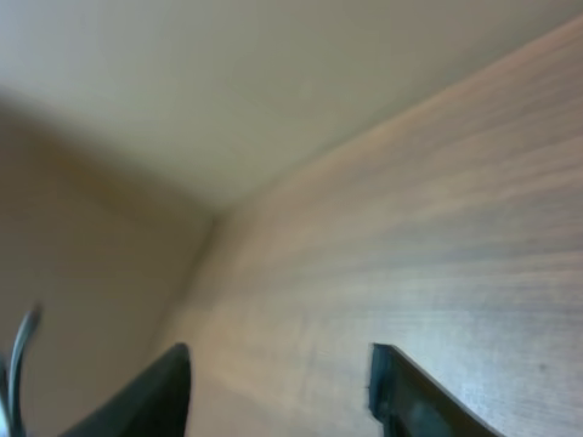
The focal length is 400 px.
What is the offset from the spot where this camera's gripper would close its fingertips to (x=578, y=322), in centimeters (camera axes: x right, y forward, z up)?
(16.0, 12.3, -2.3)

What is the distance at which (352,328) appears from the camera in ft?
1.216

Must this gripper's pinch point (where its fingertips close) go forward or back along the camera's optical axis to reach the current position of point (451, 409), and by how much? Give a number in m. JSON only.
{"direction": "back", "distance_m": 0.031}

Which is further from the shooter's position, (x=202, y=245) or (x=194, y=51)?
(x=202, y=245)

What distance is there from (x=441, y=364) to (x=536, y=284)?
0.082 metres

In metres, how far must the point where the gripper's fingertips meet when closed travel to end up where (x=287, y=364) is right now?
0.356

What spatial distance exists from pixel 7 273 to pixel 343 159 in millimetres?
772

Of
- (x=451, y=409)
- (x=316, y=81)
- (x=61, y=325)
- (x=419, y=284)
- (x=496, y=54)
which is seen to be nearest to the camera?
(x=451, y=409)

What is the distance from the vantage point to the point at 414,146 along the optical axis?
0.441 meters

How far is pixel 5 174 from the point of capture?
34.59 inches

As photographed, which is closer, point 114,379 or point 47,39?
point 47,39

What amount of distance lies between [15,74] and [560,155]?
959 mm

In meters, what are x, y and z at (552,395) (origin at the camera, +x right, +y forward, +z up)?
(0.139, 0.211, -0.095)

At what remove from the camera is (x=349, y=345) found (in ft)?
1.192

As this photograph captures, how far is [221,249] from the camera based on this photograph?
85.3cm

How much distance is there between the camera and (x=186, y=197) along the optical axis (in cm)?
102.8

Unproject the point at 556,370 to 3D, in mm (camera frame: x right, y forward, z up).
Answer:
(145, 215, -83)

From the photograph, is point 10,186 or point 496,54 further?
point 10,186

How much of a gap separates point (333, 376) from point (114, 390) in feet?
2.338

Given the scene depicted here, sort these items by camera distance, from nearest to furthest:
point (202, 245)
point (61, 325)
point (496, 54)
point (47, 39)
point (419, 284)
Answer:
point (419, 284) → point (496, 54) → point (47, 39) → point (61, 325) → point (202, 245)

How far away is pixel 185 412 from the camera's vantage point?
88 millimetres

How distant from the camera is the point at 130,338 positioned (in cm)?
90.8

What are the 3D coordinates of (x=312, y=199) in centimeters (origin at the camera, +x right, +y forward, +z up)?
(3.2, 59.6, 2.8)

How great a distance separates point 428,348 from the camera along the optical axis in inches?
11.42

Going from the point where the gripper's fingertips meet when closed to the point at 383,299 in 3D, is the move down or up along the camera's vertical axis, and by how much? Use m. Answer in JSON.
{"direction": "down", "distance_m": 0.039}

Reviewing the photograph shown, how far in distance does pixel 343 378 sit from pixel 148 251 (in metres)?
0.736

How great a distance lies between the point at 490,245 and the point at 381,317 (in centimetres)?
10.9
